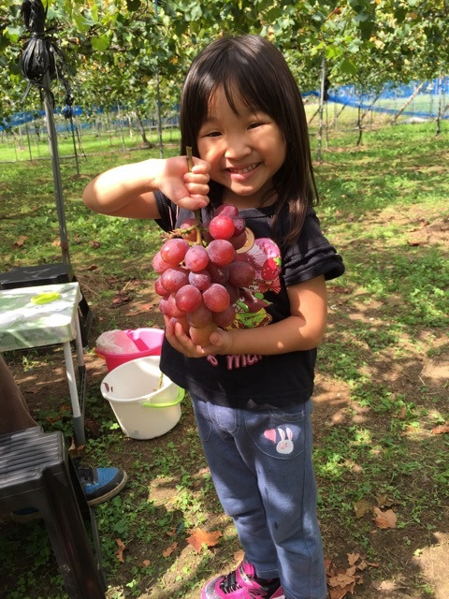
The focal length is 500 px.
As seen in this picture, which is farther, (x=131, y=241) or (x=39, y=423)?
(x=131, y=241)

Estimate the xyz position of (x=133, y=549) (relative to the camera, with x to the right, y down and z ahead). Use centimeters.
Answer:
(-40, 110, 219)

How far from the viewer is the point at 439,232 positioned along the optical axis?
6.09 metres

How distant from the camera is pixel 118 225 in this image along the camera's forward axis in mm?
7691

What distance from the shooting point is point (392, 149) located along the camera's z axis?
14.6 m

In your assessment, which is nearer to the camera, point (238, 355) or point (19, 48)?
point (238, 355)

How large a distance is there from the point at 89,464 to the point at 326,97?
17259mm

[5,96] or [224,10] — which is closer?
[224,10]

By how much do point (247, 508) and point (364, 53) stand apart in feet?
30.7

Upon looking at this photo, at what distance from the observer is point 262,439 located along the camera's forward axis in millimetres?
1392

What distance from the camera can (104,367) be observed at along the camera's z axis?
370 centimetres

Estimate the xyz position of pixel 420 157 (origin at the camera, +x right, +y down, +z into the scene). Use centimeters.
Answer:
(489, -354, 1241)

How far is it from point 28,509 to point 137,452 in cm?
67

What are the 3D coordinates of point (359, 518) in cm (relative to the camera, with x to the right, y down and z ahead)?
(61, 98, 223)

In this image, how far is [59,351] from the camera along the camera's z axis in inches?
157

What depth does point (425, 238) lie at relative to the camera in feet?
19.5

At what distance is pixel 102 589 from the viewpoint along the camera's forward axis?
1.84 metres

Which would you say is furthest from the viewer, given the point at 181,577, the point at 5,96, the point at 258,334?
the point at 5,96

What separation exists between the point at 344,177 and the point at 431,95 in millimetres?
18793

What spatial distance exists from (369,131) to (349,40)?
1876 cm

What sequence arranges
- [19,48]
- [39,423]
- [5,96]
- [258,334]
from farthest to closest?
[5,96], [19,48], [39,423], [258,334]

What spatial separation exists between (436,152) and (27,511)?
13.7 meters

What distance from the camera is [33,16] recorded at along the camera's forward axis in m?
3.09
